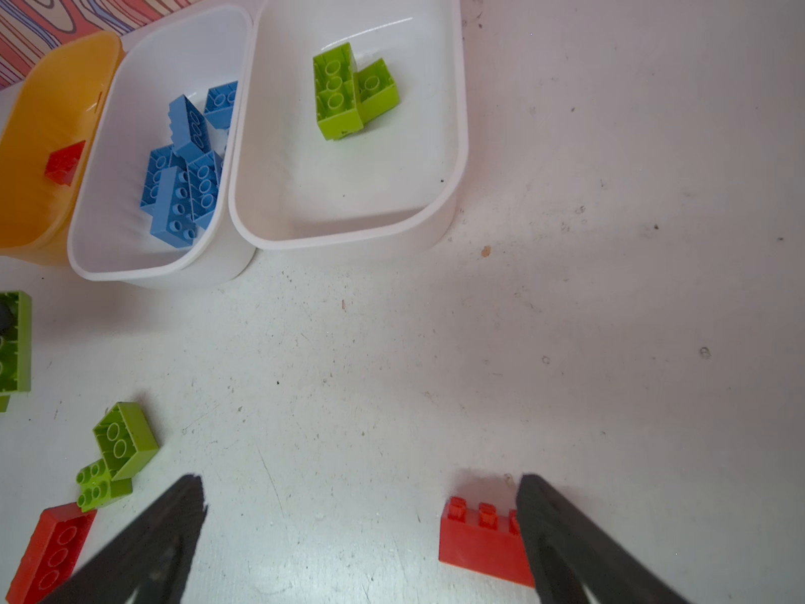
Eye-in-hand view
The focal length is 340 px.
Q1. How far across, left or right, is the red plastic brick at 480,542 from the jaws?
Options: left: 6.4 cm | right: 6.4 cm
A1. right: 6.4 cm

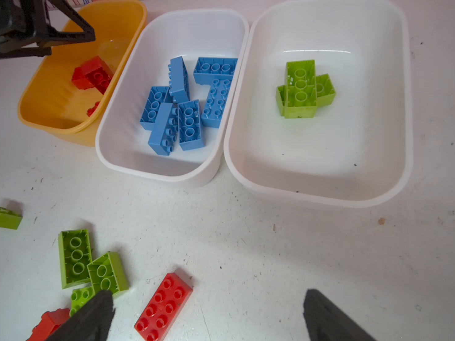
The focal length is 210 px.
Q2. How far across, left or right, is the red plastic brick at 161,312 from the jaws?
Options: right: 4.7 cm | left: 4.7 cm
A2. left: 4.7 cm

